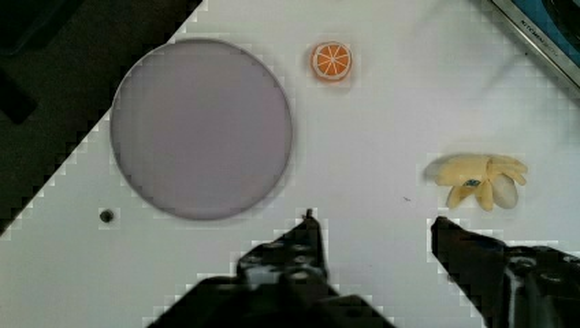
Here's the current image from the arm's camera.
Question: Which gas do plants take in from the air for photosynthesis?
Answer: Carbon dioxide

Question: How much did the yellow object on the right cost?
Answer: I can't tell its price from a photo.

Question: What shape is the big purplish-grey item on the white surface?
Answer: Round, like a disc

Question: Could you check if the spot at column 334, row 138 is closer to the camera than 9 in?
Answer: No.

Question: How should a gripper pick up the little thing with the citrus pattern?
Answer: Close the fingers gently around its sides and lift it straight up.

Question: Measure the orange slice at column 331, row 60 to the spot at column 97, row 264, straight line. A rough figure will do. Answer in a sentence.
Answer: In the real scene, the orange slice at column 331, row 60 and the spot at column 97, row 264 are separated by 15 in, point to point.

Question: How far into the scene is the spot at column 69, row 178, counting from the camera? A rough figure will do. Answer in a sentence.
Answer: The spot at column 69, row 178 is at a depth of 21 in.

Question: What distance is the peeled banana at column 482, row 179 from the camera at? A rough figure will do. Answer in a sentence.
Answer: The peeled banana at column 482, row 179 sits 21 in from the camera.

